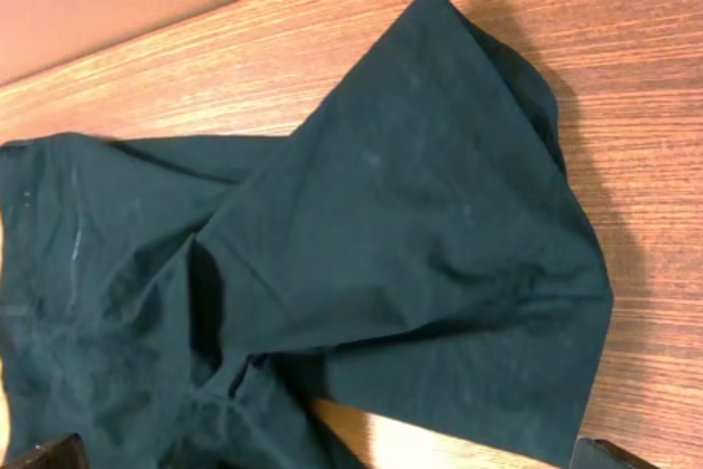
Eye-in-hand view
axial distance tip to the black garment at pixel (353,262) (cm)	19.7
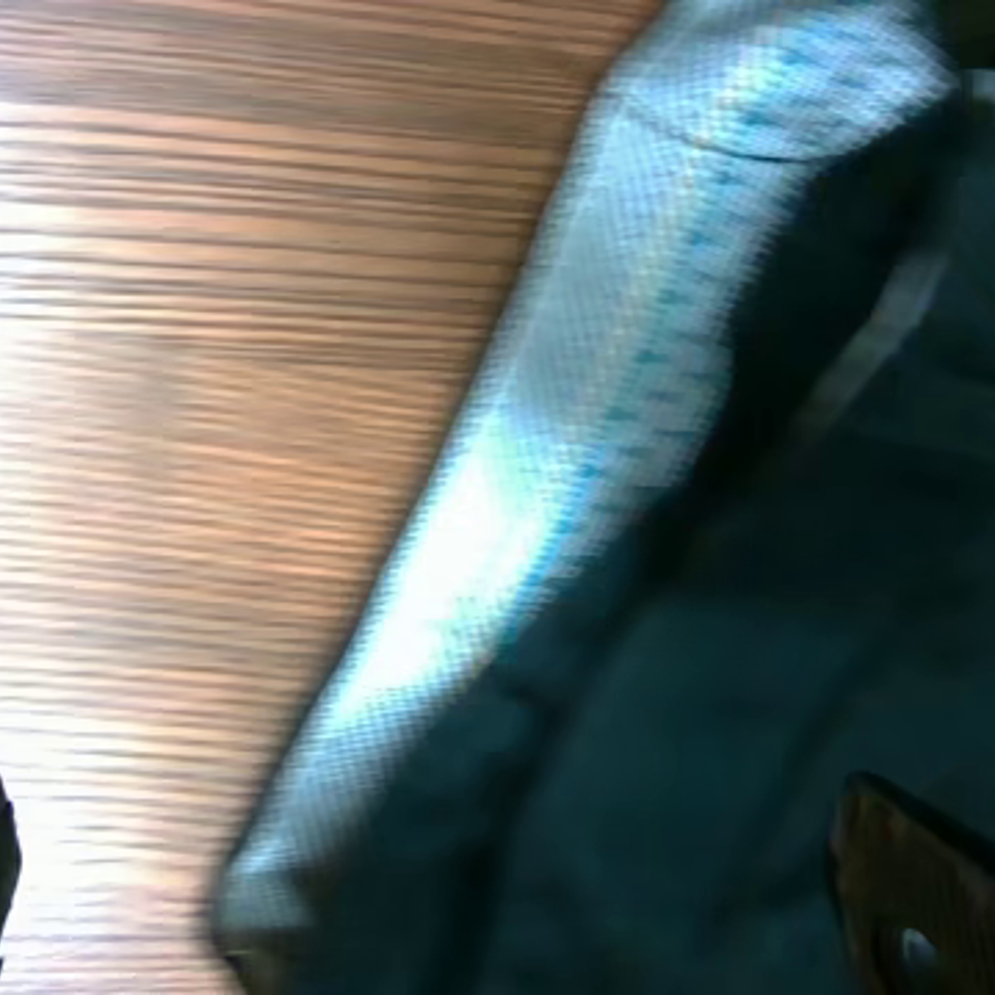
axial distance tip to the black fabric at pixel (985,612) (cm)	7.0
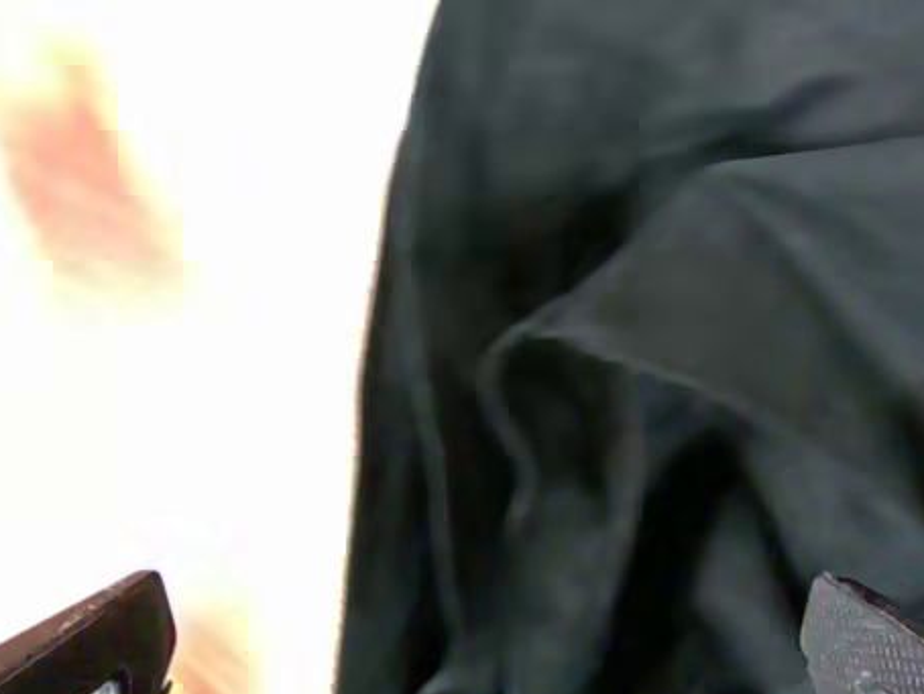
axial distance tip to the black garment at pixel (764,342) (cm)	10.6
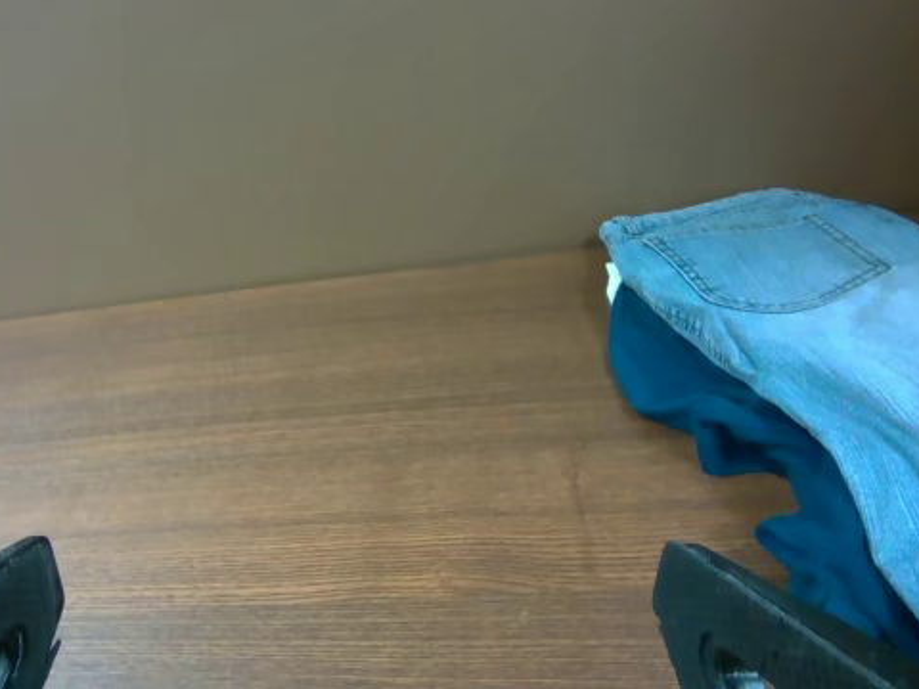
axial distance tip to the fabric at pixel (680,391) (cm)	25.9
